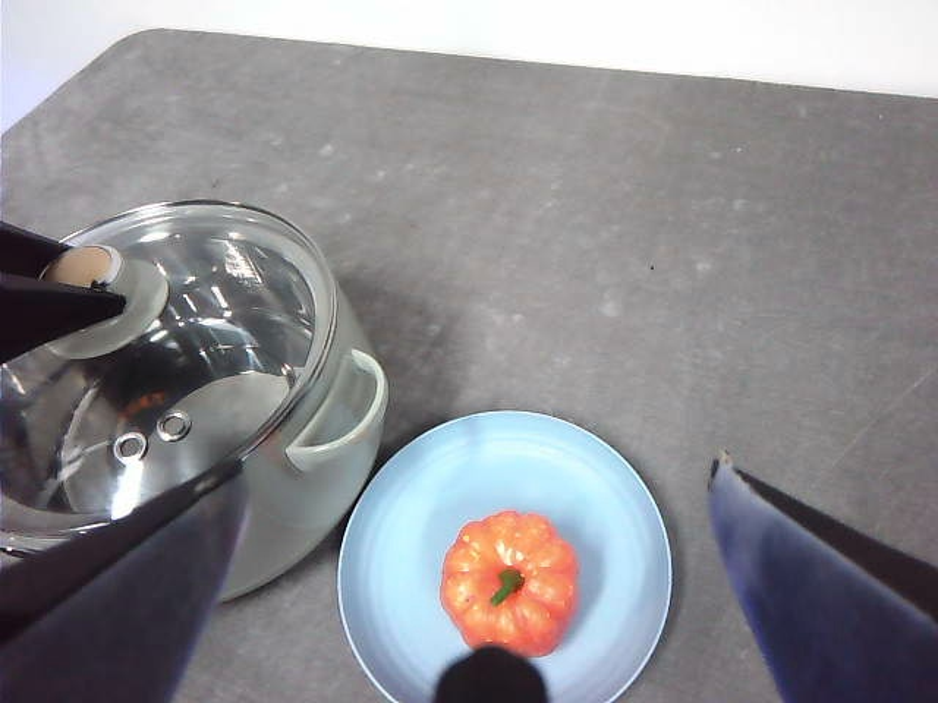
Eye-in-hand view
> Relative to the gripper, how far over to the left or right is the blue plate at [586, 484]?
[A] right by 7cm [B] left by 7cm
[A] right by 7cm
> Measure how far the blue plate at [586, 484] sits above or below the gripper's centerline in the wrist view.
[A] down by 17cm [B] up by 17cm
[A] down by 17cm
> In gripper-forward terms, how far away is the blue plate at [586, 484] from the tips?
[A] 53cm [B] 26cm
[B] 26cm
